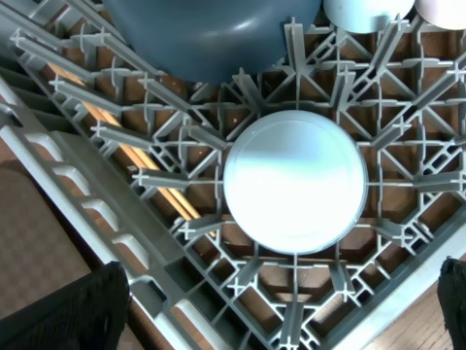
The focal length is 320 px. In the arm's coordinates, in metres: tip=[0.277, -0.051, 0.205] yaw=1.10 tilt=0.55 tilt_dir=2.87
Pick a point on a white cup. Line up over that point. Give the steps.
White cup: at (455, 15)
Going straight down, the gripper lands at: (299, 242)
Gap right in the picture ≈ 0.122 m
Gap up in the picture ≈ 0.174 m
Picture right, in the arm's axes = (cos(yaw), sin(yaw)) = (cos(1.10), sin(1.10)) = (0.454, 0.891)
Picture up, in the arm's axes = (-sin(yaw), cos(yaw)) = (-0.891, 0.454)
Move = gap right * picture right + gap up * picture up = 0.122 * (0.454, 0.891) + 0.174 * (-0.891, 0.454) = (-0.100, 0.188) m
Target = tip + move = (0.277, -0.051) + (-0.100, 0.188) = (0.177, 0.137) m
Distance to move = sqrt((-0.100)^2 + 0.188^2) = 0.213 m
Lined up before moving (within 0.02 m)? 0.213 >= 0.02, so no
